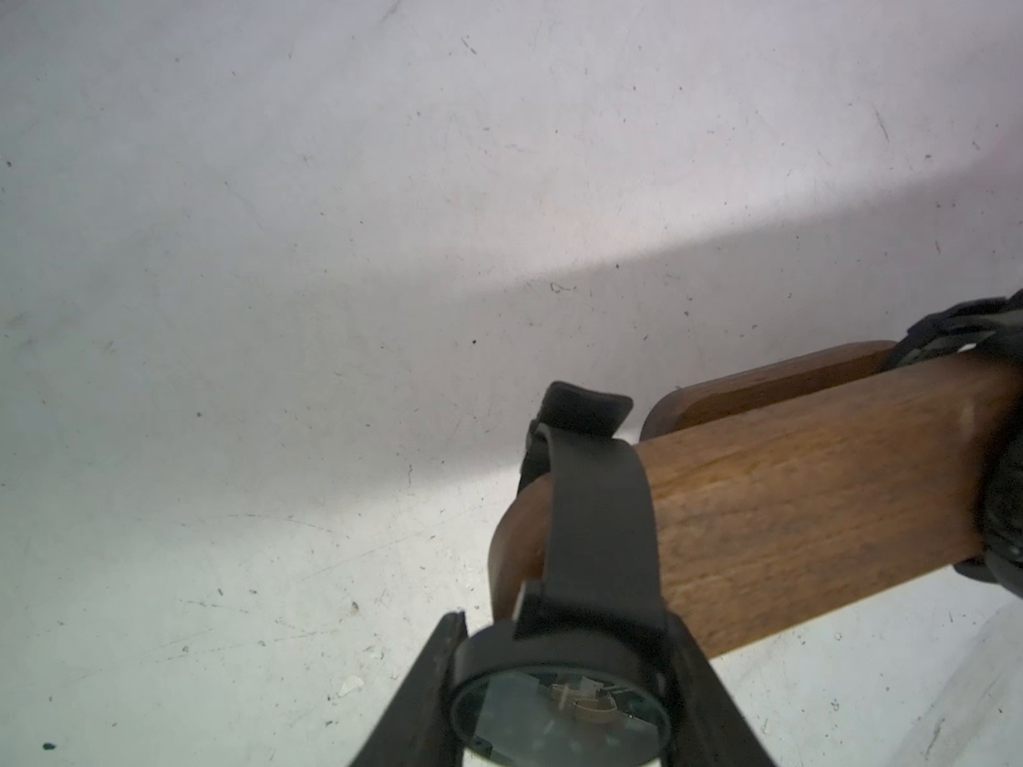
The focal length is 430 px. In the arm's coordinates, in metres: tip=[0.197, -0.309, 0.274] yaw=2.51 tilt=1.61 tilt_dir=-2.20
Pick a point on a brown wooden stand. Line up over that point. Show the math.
Brown wooden stand: pixel (817, 464)
Going straight down, the gripper lands at: (548, 631)
Gap right in the picture ≈ 0.067 m
Gap up in the picture ≈ 0.032 m
Picture right, in the arm's axes = (cos(yaw), sin(yaw)) = (cos(2.51), sin(2.51)) = (-0.807, 0.590)
Picture up, in the arm's axes = (-sin(yaw), cos(yaw)) = (-0.590, -0.807)
Move = gap right * picture right + gap up * picture up = 0.067 * (-0.807, 0.590) + 0.032 * (-0.590, -0.807) = (-0.073, 0.014) m
New position = tip + move = (0.197, -0.309) + (-0.073, 0.014) = (0.124, -0.295) m
Distance to move = sqrt((-0.073)^2 + 0.014^2) = 0.074 m
Lined up to begin with (within 0.02 m)? 0.074 >= 0.02, so no
